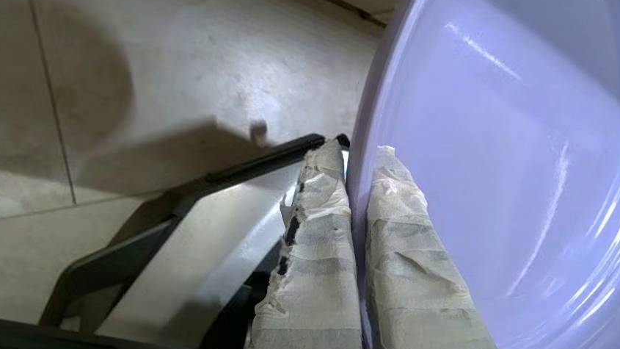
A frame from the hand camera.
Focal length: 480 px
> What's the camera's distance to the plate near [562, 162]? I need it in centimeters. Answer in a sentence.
The plate near [562, 162] appears at a camera distance of 18.5 cm.
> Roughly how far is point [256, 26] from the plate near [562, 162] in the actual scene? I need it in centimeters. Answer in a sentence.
From point [256, 26] to the plate near [562, 162] it is 53.9 cm.
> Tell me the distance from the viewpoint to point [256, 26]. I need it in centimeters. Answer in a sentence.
In this image, the depth of point [256, 26] is roughly 65.7 cm.
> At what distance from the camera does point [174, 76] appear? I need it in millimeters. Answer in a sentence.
The estimated depth of point [174, 76] from the camera is 633 mm.
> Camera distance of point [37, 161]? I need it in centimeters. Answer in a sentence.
From the viewpoint of this photo, point [37, 161] is 58.9 cm away.
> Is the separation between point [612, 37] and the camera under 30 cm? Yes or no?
Yes.
